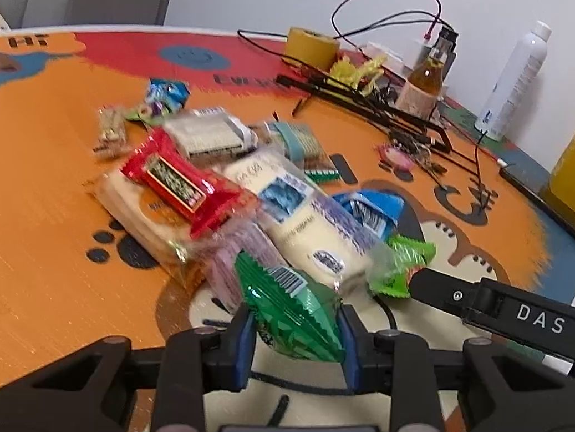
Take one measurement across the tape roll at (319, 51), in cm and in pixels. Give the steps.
Physical span ~ 7.9 cm
Edges: (286, 41), (336, 57)
Span in pixels = sqrt((336 - 286)**2 + (57 - 41)**2) = 52 px
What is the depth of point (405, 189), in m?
0.40
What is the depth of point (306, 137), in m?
0.36
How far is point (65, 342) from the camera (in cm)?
16.6
